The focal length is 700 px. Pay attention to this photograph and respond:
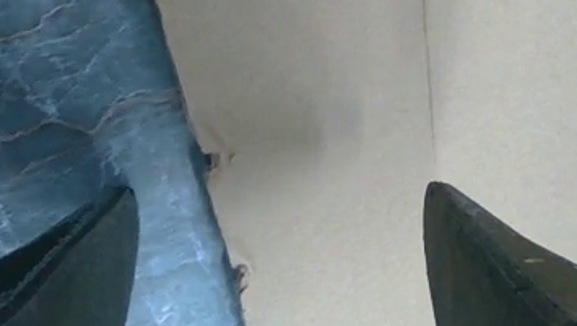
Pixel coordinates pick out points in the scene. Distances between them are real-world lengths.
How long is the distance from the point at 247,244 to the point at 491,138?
0.07 m

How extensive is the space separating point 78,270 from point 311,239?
0.266 feet

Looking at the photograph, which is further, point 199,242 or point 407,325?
point 407,325

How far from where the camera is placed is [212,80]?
147 mm

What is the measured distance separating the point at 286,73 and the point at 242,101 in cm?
1.1

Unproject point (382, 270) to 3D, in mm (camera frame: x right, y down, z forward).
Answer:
(26, 29, 195)

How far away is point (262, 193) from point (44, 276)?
77mm

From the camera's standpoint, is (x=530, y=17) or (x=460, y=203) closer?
(x=460, y=203)

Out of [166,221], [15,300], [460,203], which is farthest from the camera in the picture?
[166,221]

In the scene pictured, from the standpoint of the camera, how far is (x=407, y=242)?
19.4 cm

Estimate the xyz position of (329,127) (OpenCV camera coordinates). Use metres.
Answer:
(0.009, -0.009, 0.165)

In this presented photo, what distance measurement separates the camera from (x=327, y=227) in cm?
18.0

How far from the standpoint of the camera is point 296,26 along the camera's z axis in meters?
0.15

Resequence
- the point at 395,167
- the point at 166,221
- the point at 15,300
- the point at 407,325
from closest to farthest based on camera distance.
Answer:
the point at 15,300
the point at 166,221
the point at 395,167
the point at 407,325

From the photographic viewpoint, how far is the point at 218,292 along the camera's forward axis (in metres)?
0.17

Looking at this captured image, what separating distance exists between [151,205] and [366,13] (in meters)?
0.06

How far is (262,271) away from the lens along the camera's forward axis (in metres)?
0.18

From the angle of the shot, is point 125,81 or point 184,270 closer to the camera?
point 125,81

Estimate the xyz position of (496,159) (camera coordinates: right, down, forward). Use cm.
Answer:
(5.7, -0.1, 19.4)

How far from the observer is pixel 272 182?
0.17m

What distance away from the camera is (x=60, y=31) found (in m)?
0.13

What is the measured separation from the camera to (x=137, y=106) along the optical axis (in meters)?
0.14
